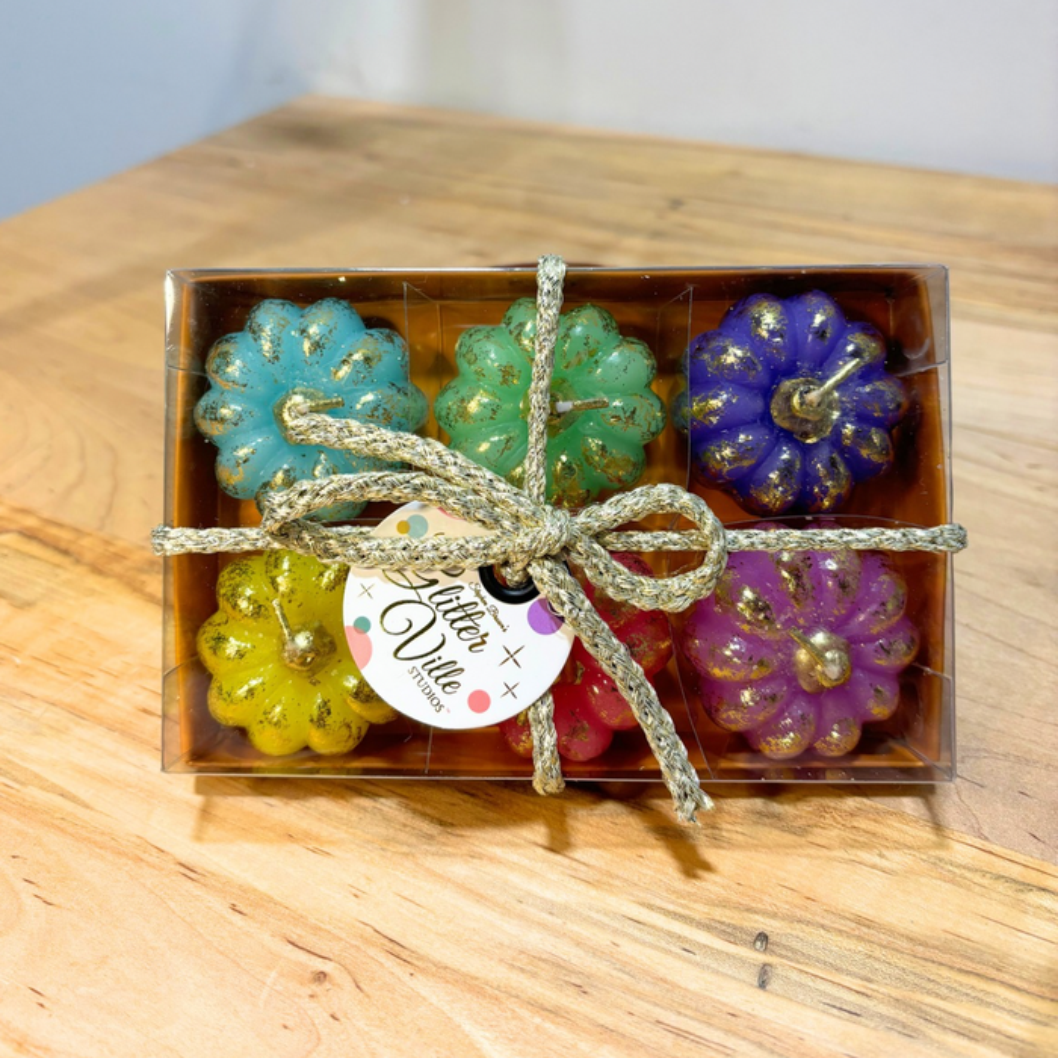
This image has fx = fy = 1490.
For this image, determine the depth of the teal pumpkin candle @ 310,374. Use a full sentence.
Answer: The distance between the lens and the teal pumpkin candle @ 310,374 is 296 mm.
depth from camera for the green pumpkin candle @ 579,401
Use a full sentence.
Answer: Seen from the camera, the green pumpkin candle @ 579,401 lies at a depth of 290 mm.
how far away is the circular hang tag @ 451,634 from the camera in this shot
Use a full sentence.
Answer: Relative to the camera, the circular hang tag @ 451,634 sits at a depth of 285 mm.
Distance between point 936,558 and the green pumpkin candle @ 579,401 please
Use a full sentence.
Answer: The direct distance between point 936,558 and the green pumpkin candle @ 579,401 works out to 76 mm.
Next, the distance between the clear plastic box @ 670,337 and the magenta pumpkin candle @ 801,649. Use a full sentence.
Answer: The clear plastic box @ 670,337 and the magenta pumpkin candle @ 801,649 sit about 69 mm from each other.
